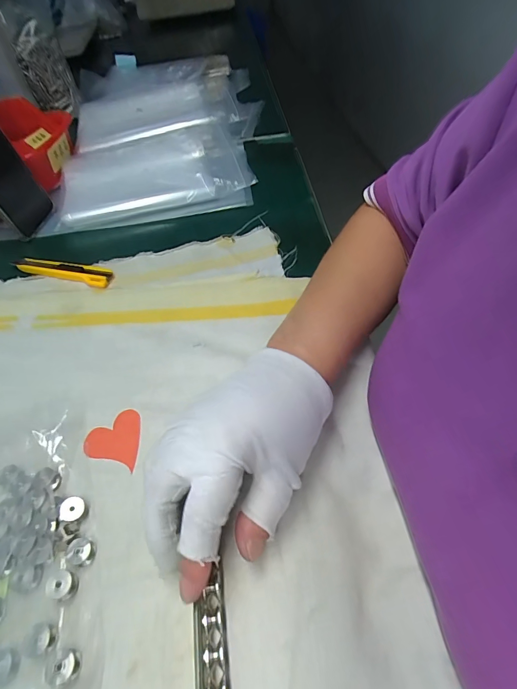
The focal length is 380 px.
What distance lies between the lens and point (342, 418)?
10.75 inches

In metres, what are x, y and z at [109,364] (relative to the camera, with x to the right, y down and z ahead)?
(-0.130, 0.017, 0.334)

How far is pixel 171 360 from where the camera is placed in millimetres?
328

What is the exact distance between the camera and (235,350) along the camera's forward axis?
0.327 meters

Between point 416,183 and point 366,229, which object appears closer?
point 416,183

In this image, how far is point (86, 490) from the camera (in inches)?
10.26

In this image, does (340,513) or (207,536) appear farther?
(340,513)

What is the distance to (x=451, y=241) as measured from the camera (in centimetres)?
21.4

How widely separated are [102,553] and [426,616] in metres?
0.186

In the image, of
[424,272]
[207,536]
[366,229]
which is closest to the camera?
[207,536]

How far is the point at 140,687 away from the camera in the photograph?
0.634ft

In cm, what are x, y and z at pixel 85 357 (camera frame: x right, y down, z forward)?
(-15.4, 1.2, 33.9)

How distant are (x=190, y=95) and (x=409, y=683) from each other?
0.763 metres

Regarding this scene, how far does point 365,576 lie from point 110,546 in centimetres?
15.4

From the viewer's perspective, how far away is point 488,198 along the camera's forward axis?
0.198 m

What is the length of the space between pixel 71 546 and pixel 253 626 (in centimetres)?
11.8

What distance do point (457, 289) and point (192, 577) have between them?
20.1cm

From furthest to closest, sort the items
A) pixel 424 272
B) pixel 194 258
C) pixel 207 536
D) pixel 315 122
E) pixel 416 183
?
pixel 315 122 > pixel 194 258 > pixel 416 183 > pixel 424 272 > pixel 207 536

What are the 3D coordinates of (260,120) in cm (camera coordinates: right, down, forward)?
(0.4, -35.4, 60.3)

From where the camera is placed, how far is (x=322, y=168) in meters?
0.623

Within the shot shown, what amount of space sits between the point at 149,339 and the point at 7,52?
0.650 m

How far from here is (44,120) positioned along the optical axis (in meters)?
0.582
